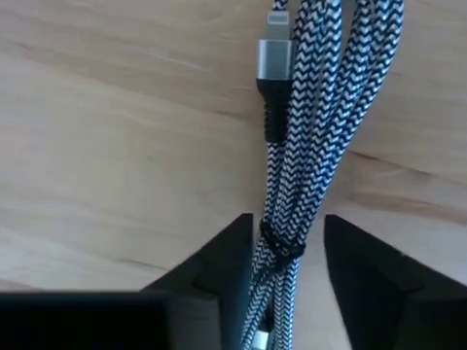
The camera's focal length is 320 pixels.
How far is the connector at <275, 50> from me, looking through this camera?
8.7 centimetres
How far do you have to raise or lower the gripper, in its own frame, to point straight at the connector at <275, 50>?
up by 5.7 centimetres
